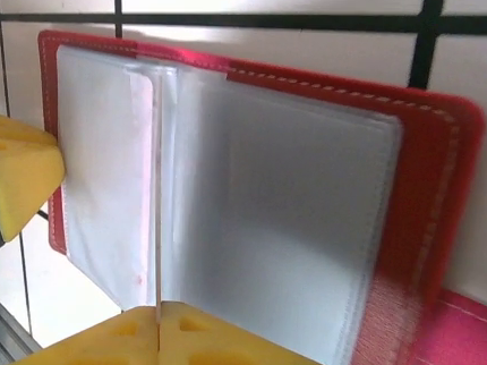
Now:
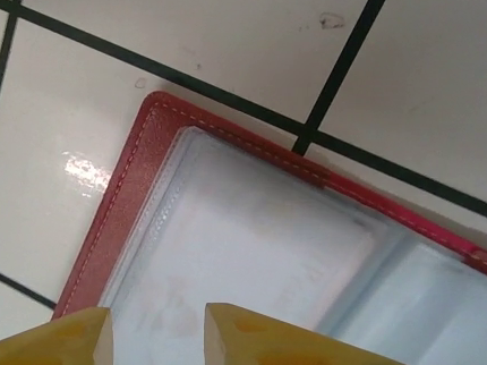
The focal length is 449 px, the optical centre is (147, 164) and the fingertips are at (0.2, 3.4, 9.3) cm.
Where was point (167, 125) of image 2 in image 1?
[52, 51]
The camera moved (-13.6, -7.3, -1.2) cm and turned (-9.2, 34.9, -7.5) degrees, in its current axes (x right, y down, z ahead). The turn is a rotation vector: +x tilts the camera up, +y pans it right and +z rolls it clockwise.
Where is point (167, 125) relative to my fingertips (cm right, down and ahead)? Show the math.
Same point in image 1: (52, 51)
Lens distortion: small
Without the rotation = (52, 51) rotated by (9.2, -34.9, 7.5) degrees = (-322, -143)
Parallax in x = -322 - 167 = -489 px
Pixels from centre = -322 - 147 = -469 px
Depth = (focal length × move right - pixels from centre × move ahead) / parallax = (449 × (-13.6) - (-469) × (-1.2)) / (-489) = (-6106.4 - 562.8) / (-489) = -6669.2 / (-489) = 13.6 cm
Right of the camera = (x - centre x) × depth / focal length = (167 - 147) × 13.6 / 449 = 0.6 cm
Down from the camera = (y - centre y) × depth / focal length = (125 - 164) × 13.6 / 449 = -1.2 cm
From the fingertips = (right, down, depth) - fingertips = (0.6, -1.2, 13.6) - (0.2, 3.4, 9.3) = (0.4, -4.6, 4.3) cm
Would the fingertips close on that exact spot? no
